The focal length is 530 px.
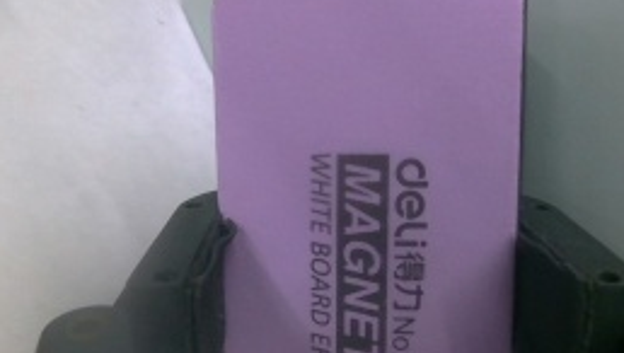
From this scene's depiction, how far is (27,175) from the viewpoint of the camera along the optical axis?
170 mm

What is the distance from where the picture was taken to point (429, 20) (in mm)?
83

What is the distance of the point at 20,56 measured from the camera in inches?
7.70

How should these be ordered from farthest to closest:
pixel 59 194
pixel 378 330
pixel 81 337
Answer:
pixel 59 194, pixel 378 330, pixel 81 337

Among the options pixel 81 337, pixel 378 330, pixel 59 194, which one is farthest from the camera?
pixel 59 194

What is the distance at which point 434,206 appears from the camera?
8.4cm

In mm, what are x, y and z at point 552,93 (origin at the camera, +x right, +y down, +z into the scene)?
(50, -17, 110)

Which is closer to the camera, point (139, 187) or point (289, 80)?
point (289, 80)

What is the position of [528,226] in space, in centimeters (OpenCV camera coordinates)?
(3.5, 0.8, 8.4)

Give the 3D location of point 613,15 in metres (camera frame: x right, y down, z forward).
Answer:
(0.056, -0.030, 0.098)

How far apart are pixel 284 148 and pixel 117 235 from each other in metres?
0.096

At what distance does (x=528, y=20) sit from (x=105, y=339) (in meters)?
0.100

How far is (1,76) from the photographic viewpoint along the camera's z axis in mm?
190

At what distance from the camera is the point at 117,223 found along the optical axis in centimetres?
16.4

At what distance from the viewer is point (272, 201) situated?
0.089 metres

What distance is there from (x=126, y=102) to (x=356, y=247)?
0.133 meters

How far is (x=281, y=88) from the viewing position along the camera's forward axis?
3.43 inches

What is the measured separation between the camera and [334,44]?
0.280 ft

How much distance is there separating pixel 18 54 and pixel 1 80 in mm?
14

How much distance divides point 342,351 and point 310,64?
1.90 inches

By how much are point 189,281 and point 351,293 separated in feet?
0.093

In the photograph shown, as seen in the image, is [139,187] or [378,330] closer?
[378,330]

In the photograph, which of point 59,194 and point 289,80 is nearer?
point 289,80
